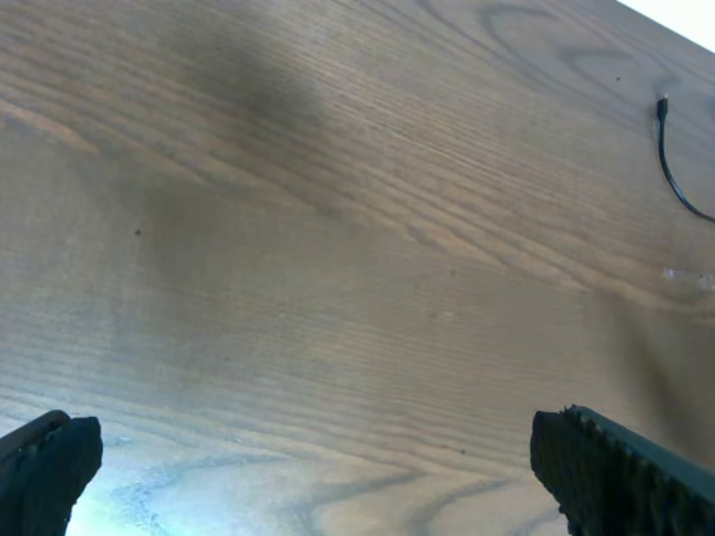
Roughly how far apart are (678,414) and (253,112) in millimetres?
500

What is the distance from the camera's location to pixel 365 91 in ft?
1.35

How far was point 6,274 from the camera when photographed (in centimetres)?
28.1

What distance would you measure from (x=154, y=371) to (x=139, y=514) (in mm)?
88

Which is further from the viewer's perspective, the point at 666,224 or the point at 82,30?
the point at 666,224

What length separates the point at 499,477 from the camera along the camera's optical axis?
0.41m

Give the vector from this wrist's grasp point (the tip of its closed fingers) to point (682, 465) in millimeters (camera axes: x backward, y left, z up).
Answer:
(24, -54, 6)

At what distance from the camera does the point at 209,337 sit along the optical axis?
32.6 cm

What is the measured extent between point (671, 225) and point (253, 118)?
460mm

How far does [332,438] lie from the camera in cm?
35.2

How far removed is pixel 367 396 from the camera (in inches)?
14.51

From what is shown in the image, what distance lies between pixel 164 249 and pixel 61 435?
0.26 m

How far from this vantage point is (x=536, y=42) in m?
0.51

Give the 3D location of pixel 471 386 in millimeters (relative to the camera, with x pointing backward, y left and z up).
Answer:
(-409, -93, -98)

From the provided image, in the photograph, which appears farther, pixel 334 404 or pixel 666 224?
pixel 666 224

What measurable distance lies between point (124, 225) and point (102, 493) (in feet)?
0.56

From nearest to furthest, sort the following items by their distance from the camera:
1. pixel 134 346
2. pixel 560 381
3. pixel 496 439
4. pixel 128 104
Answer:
pixel 134 346 → pixel 128 104 → pixel 496 439 → pixel 560 381

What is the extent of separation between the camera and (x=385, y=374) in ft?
1.24

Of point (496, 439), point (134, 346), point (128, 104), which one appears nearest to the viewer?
point (134, 346)

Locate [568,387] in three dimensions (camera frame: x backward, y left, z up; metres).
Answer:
(-0.452, -0.189, -0.108)

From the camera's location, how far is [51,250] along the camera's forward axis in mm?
293

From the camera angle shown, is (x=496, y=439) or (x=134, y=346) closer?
(x=134, y=346)

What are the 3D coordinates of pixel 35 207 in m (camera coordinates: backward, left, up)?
(-0.292, 0.206, 0.039)

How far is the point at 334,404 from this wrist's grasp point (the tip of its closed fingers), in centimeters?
27.0

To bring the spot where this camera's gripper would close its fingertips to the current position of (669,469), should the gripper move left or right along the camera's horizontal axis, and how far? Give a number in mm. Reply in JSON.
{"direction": "right", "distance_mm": 51}

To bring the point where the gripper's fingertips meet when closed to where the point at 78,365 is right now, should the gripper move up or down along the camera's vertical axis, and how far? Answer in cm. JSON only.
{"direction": "down", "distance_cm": 2.7}

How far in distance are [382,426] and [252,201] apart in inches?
7.70
